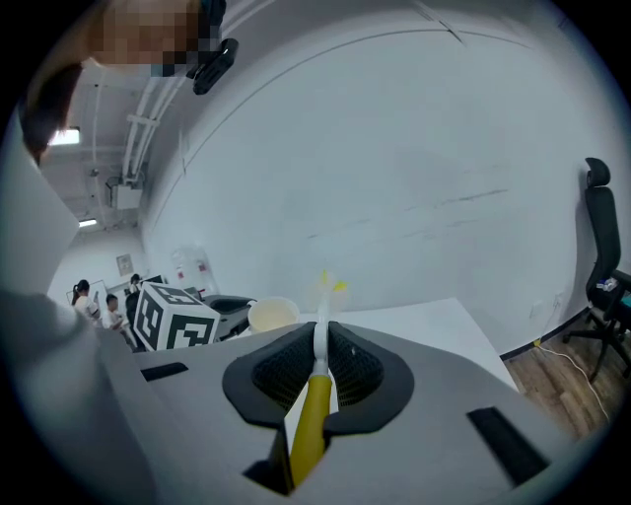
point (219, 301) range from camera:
8.9 inches
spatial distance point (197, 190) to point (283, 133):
39.4 inches
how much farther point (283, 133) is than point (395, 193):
4.4 inches
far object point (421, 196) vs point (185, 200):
point (185, 200)
